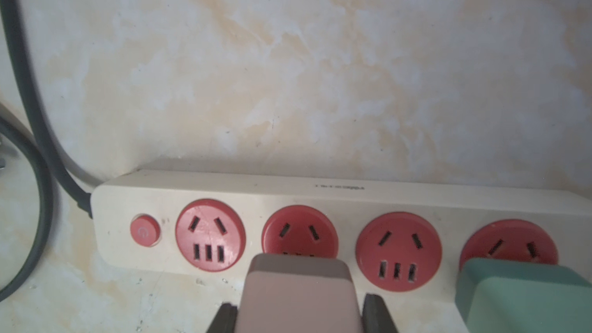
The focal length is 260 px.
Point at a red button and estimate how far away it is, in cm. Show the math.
Position in the image: (145, 230)
Edges: (134, 219), (156, 242)
Apparent size = √((156 − 134)² + (242 − 219)²) = 32 px
Physical size ≈ 1.6 cm
Depth = focal length × physical size / apparent size = 260 × 1.6 / 32 = 13.0 cm
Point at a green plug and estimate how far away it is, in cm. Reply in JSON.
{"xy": [535, 311], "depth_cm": 8.9}
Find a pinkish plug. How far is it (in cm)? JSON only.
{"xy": [294, 273], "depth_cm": 8.8}
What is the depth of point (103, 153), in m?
0.166
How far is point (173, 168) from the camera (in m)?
0.161
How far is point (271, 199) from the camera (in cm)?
12.6
